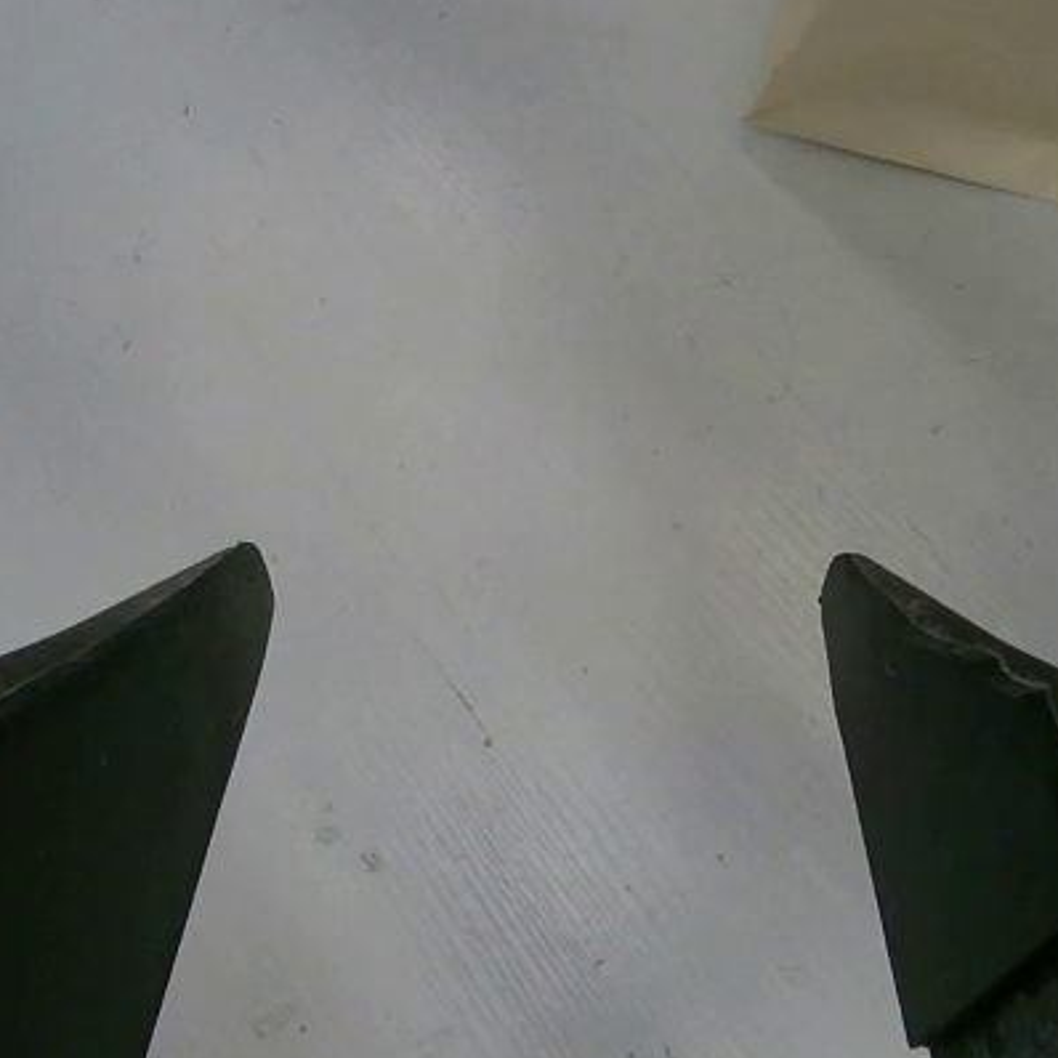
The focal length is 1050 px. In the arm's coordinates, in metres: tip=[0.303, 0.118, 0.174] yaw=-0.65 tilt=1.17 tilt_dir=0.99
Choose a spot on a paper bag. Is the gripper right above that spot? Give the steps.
Paper bag: at (1046, 1)
Going straight down, the gripper lands at: (653, 666)
Offset right in the picture ≈ 0.098 m
Offset up in the picture ≈ 0.137 m
Picture right, in the arm's axes = (cos(yaw), sin(yaw)) = (cos(-0.65), sin(-0.65)) = (0.796, -0.605)
Picture up, in the arm's axes = (-sin(yaw), cos(yaw)) = (0.605, 0.796)
Move = offset right × picture right + offset up × picture up = 0.098 × (0.796, -0.605) + 0.137 × (0.605, 0.796) = (0.161, 0.050) m
Target = tip + move = (0.303, 0.118) + (0.161, 0.050) = (0.464, 0.168) m
Length of the move = √(0.161² + 0.050²) = 0.169 m
Lined up (within 0.02 m)? 0.169 ≥ 0.02, so no
